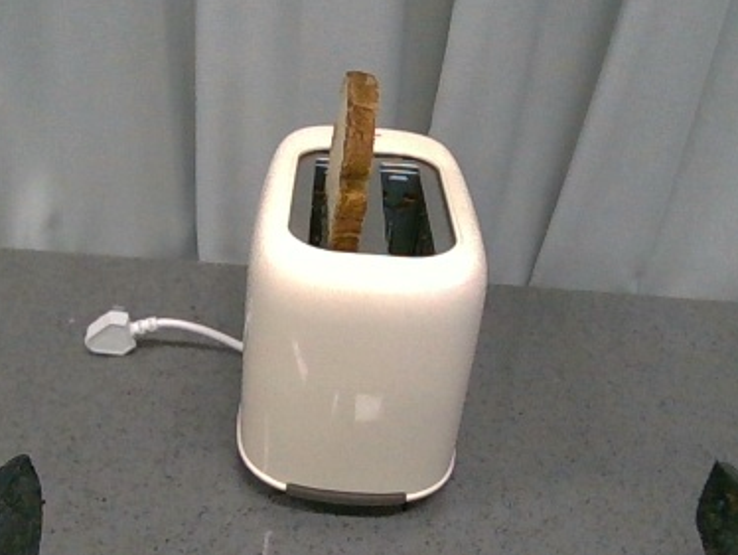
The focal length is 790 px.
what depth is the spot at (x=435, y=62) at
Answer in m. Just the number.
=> 0.657
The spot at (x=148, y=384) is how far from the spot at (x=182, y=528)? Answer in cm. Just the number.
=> 14.3
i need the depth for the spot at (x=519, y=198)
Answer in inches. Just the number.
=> 27.4
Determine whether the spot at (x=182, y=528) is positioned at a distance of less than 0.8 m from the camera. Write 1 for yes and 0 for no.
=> 1
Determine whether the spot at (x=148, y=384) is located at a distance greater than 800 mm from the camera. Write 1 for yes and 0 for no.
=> 0
